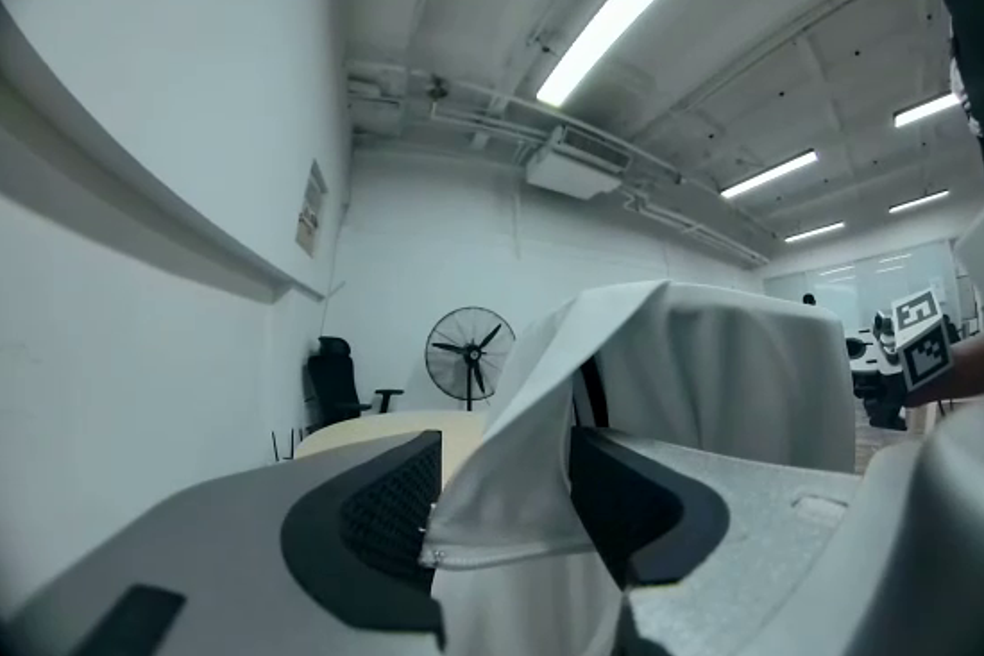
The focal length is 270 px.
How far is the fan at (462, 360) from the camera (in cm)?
233.8
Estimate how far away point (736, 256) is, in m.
5.296
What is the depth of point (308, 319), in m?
1.720
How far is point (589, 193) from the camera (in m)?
3.092
